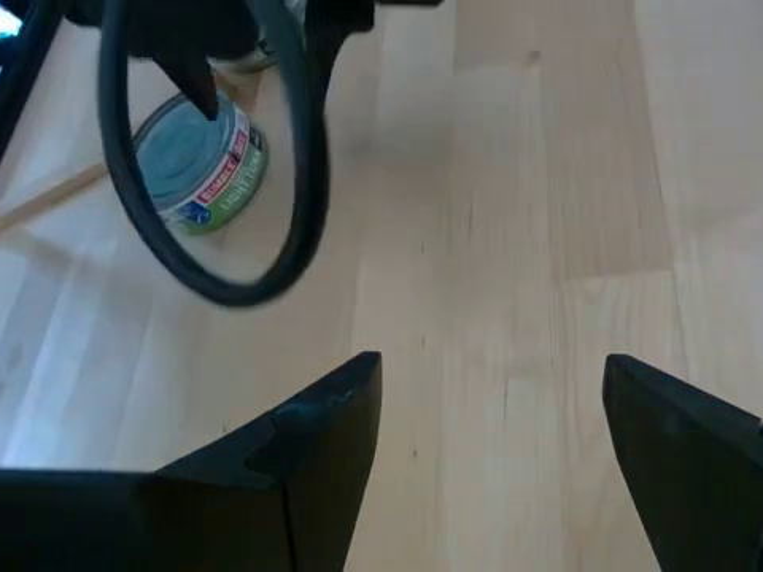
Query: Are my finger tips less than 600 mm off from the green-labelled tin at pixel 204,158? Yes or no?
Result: Yes.
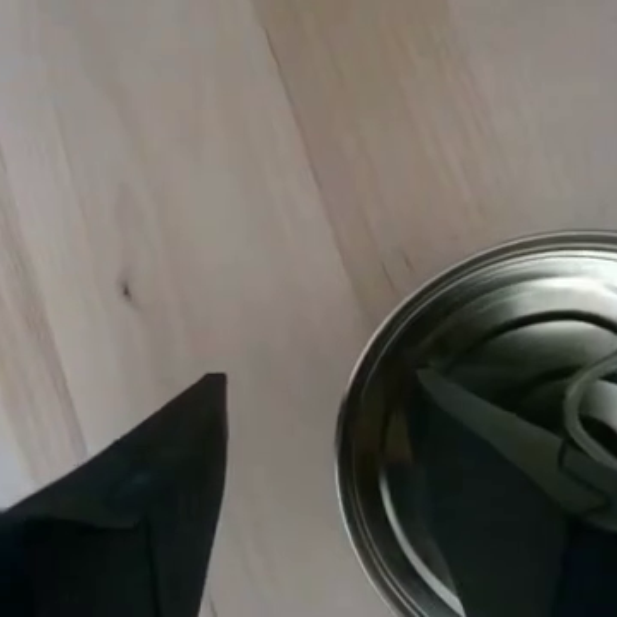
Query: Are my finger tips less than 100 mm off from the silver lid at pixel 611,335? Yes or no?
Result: Yes.
